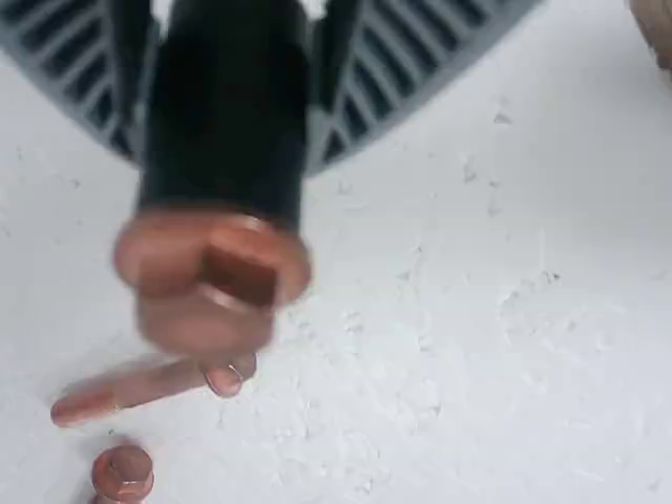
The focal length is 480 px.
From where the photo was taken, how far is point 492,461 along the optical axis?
0.21 m

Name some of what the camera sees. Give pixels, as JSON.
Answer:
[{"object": "sleeve", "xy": [223, 99]}, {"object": "bolt", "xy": [210, 275]}]

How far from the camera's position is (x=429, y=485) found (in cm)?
20.7

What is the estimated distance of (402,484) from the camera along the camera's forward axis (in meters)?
0.21

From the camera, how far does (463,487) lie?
20.6 centimetres

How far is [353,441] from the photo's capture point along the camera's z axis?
214 millimetres

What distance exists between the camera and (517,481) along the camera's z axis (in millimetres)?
208

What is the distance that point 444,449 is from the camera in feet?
0.70
